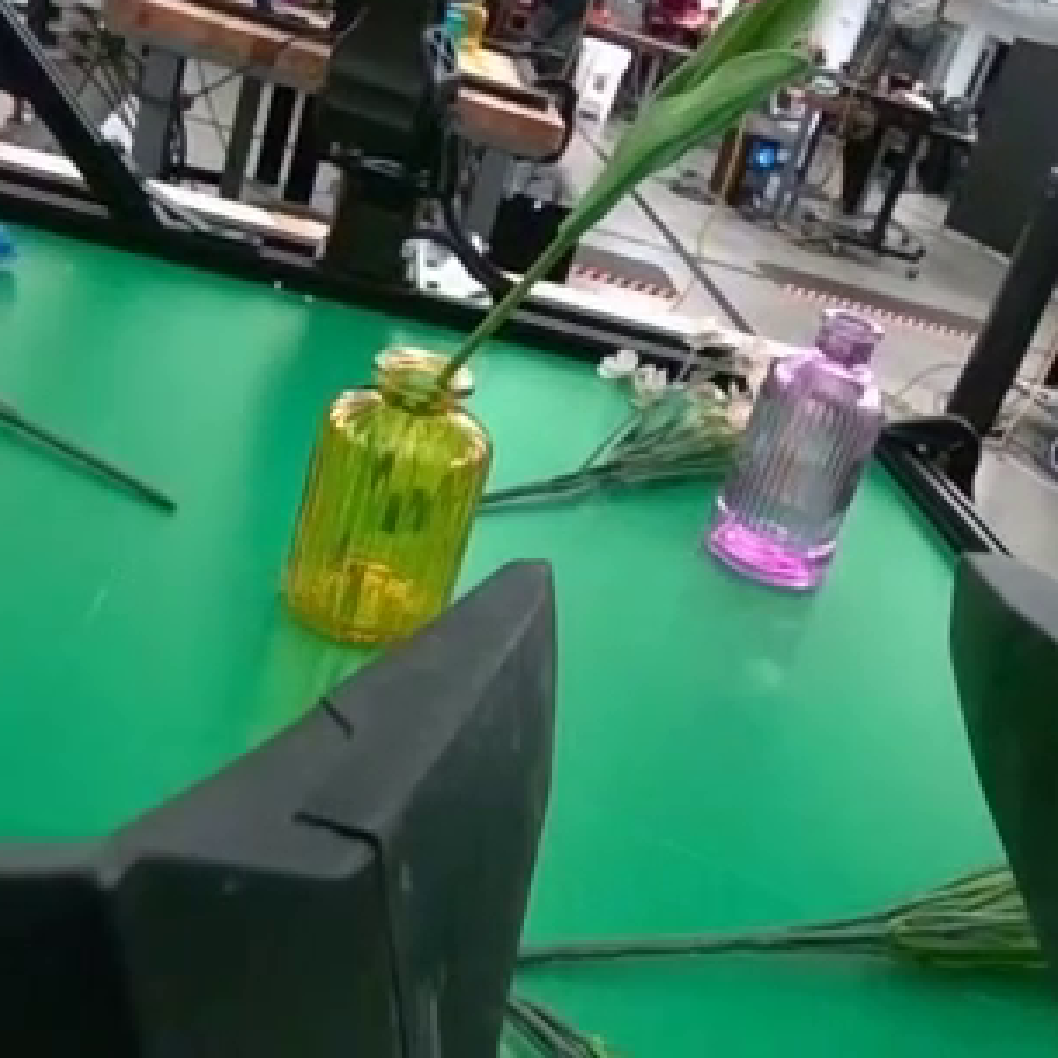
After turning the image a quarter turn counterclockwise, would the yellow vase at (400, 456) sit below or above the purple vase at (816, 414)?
Below
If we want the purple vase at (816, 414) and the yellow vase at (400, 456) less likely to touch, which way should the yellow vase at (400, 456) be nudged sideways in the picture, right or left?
Left
